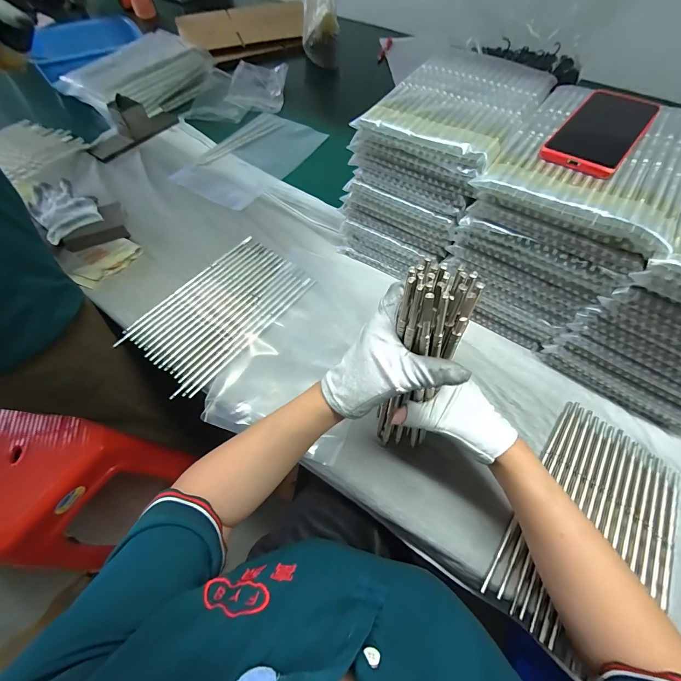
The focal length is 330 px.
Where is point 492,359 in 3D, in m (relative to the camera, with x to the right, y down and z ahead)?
(0.222, 0.028, 0.477)

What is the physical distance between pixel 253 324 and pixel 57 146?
2.293 feet

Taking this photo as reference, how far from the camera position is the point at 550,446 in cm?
41.5

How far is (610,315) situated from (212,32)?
128.4cm

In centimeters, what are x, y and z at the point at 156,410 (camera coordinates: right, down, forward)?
(-40.6, 15.4, 72.1)

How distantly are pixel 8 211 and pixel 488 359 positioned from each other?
75.0 centimetres

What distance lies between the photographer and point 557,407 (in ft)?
1.457

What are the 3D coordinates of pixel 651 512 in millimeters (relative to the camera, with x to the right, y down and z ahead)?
(357, 197, 375)

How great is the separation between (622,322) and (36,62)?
1.274 metres

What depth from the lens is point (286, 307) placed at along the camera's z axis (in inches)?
20.51

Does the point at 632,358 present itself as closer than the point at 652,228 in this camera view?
No

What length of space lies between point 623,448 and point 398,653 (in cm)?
38.6

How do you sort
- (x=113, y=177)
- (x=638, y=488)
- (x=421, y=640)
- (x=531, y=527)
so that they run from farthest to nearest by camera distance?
(x=113, y=177)
(x=638, y=488)
(x=531, y=527)
(x=421, y=640)

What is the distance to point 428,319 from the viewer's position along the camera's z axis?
226 millimetres

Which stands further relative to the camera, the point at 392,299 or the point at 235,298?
the point at 235,298

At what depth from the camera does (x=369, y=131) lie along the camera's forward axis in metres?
0.414

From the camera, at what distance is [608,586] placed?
255 mm

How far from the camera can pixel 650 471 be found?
397 millimetres

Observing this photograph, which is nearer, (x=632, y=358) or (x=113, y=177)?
(x=632, y=358)

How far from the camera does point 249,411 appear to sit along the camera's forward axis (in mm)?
405

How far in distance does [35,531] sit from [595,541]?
911 mm

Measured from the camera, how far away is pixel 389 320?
0.840ft

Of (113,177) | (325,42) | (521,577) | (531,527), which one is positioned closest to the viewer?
(531,527)
